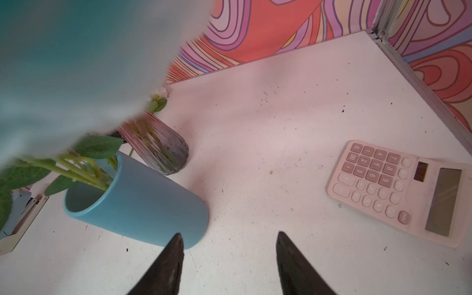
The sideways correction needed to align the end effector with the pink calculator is 26 cm right.
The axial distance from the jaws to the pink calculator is 14 cm.
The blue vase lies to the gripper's left.
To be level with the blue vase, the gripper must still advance 8 cm.
